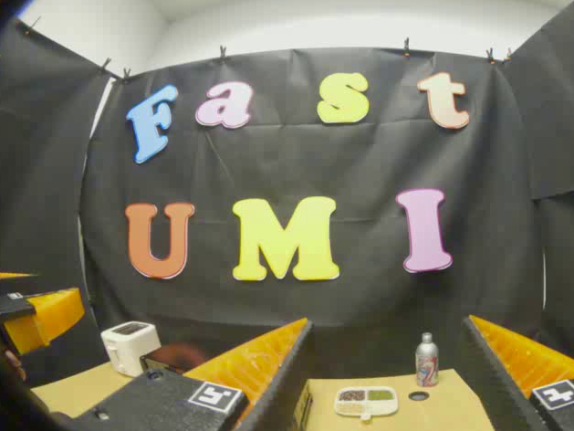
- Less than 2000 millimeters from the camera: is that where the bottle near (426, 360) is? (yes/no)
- Yes
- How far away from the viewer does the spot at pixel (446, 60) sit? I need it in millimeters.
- Maybe 971 millimeters.
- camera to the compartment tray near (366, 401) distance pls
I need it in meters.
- 0.605 meters.
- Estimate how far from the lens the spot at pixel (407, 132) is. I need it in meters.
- Close to 0.942 meters.
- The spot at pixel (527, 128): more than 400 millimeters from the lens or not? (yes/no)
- Yes
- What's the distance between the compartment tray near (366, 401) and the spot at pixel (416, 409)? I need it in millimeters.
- About 134 millimeters apart.
